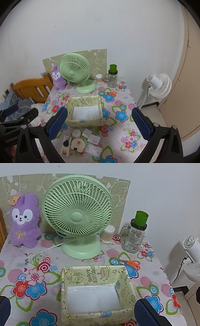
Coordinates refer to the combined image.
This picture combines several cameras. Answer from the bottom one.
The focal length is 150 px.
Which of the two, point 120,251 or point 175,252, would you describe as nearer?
point 120,251

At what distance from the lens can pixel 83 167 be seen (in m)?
0.538

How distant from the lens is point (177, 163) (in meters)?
0.580

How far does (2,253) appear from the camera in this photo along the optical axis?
53.1 cm

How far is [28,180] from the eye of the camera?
0.513 m

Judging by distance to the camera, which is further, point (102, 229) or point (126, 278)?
point (102, 229)

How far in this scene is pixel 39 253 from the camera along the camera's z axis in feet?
1.889

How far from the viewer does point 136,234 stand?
0.615 meters

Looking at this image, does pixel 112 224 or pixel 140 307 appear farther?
pixel 112 224

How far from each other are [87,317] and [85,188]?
12.78 inches

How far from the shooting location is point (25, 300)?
0.402 metres

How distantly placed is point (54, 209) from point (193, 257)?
0.807 metres

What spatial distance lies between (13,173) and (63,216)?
0.315m

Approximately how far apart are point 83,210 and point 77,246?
23.7 cm

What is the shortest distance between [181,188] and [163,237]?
0.322 meters

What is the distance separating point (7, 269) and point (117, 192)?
1.838 feet

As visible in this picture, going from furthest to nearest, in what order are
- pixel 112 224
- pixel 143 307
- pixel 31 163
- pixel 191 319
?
pixel 191 319, pixel 112 224, pixel 31 163, pixel 143 307

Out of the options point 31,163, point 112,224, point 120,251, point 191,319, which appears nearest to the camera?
point 31,163

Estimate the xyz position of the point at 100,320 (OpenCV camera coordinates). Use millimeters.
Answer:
(7, 196, 352)

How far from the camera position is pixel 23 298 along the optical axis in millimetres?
409

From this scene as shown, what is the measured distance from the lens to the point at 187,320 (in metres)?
1.221

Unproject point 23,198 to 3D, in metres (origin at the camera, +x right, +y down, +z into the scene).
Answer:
(-0.301, -0.193, 0.530)

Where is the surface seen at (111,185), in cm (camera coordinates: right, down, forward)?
(5.5, -25.3, 61.3)
